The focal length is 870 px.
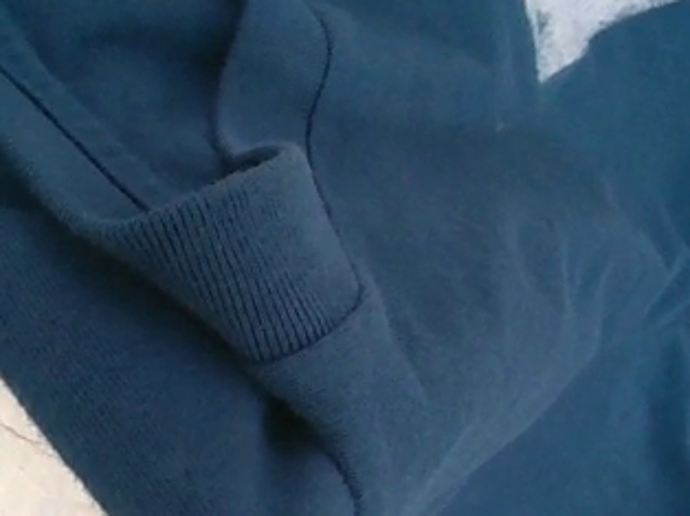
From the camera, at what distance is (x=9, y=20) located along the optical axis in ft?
0.548

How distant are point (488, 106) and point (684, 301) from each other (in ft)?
0.383

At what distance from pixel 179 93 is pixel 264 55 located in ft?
0.073

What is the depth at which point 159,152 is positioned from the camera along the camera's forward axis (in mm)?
178

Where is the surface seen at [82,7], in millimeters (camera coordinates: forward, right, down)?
(182, -55, -52)

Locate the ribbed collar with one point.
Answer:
(271, 262)

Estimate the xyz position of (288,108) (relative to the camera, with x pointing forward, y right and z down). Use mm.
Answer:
(201, -13, -33)

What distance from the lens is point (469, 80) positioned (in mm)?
243

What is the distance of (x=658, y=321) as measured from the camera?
310 mm

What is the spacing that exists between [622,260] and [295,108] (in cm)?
13.3

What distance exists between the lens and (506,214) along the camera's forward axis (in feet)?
0.784

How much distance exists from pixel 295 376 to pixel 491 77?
0.491 feet

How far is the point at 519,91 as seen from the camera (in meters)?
0.262

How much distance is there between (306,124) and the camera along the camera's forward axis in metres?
0.203

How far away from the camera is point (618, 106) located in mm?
295
